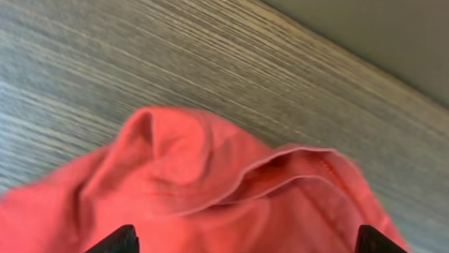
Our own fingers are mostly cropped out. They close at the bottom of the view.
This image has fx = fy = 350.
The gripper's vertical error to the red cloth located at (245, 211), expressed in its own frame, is 4 cm down.
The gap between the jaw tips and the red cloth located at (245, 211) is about 7 cm.
